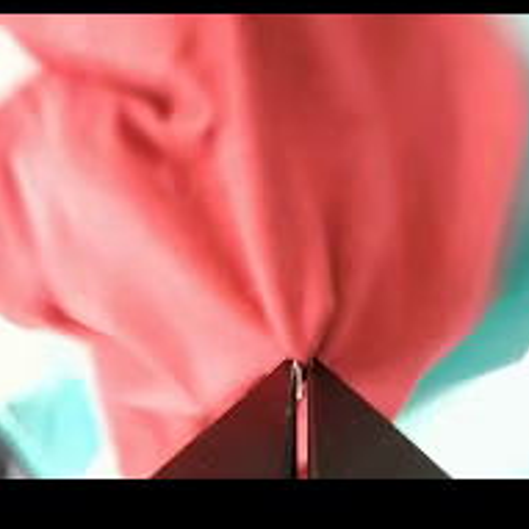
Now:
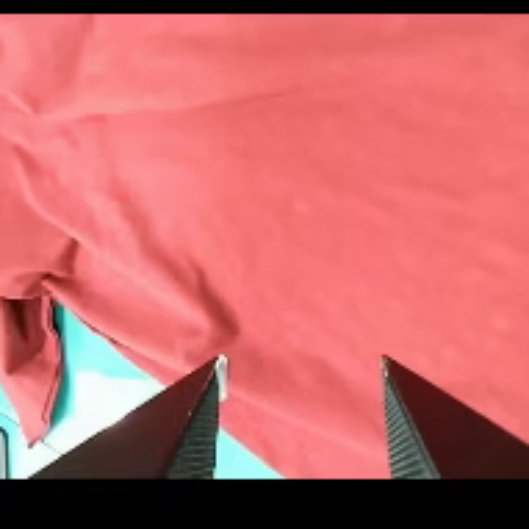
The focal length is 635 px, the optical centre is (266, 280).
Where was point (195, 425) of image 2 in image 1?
on the gripper
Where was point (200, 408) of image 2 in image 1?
on the gripper
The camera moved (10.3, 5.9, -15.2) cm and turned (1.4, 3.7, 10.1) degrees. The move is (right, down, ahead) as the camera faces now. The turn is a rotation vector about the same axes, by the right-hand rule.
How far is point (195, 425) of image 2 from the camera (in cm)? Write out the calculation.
Match in image 1: it moves with the camera, so can't triangulate
Estimated depth ≈ 13.3 cm
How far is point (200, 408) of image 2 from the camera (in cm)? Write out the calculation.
Match in image 1: it moves with the camera, so can't triangulate
Estimated depth ≈ 13.7 cm
